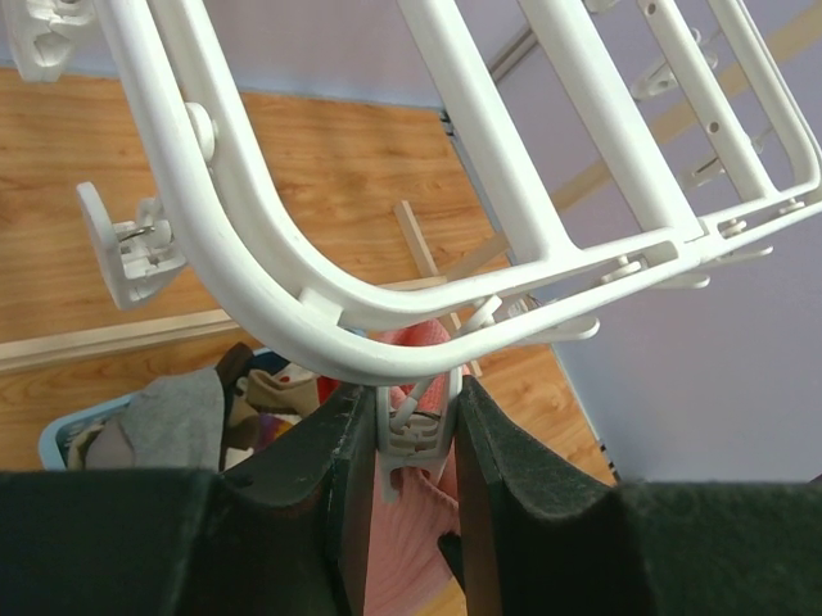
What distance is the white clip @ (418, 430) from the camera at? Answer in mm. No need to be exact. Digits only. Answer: 133
